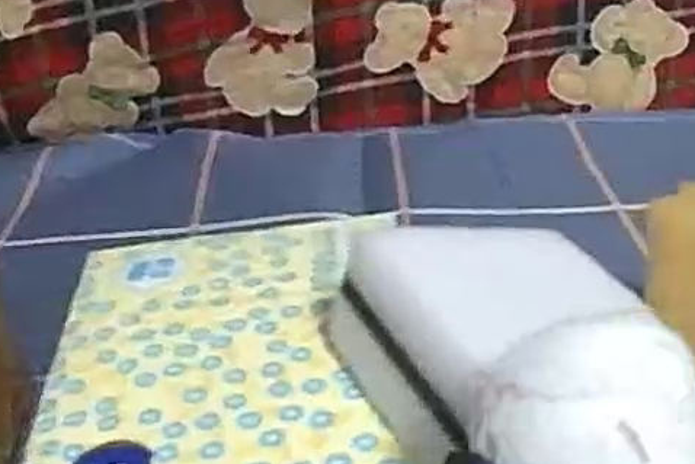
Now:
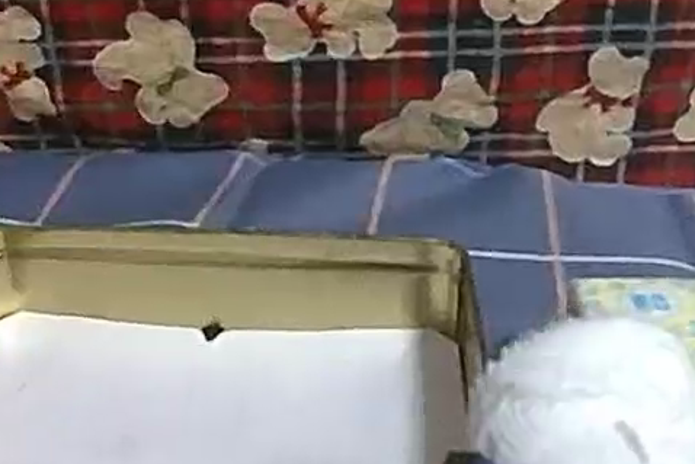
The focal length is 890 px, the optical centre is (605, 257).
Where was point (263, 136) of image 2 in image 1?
out of view
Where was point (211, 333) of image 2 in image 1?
out of view
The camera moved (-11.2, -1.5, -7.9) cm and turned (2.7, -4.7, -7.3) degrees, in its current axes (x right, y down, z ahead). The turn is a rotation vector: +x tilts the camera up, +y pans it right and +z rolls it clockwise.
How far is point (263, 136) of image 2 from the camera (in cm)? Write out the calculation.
In image 1: out of view, so can't triangulate
Depth by eye ≈ 46.4 cm
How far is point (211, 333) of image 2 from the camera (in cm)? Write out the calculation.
In image 1: out of view, so can't triangulate
Depth by eye ≈ 31.3 cm
